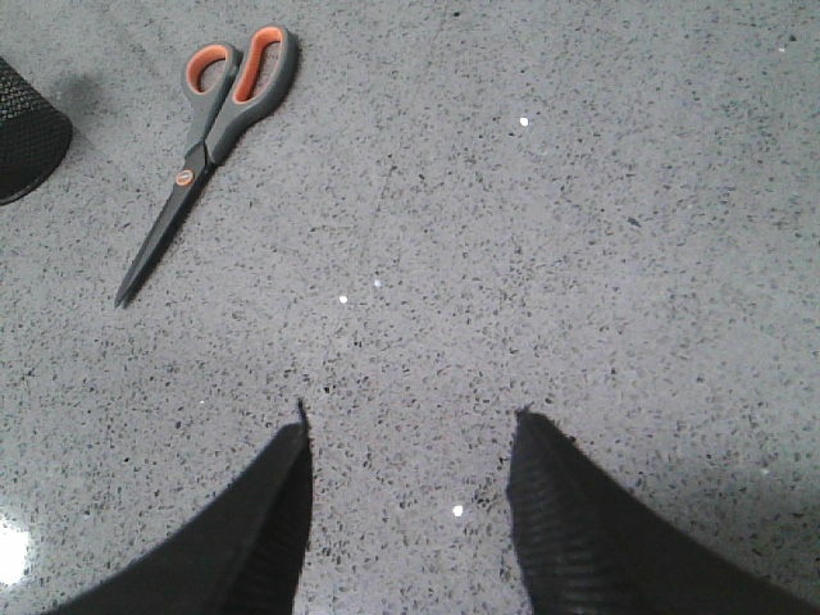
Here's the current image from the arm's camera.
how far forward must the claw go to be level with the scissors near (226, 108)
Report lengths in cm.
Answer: 29.4
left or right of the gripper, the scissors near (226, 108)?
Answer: left
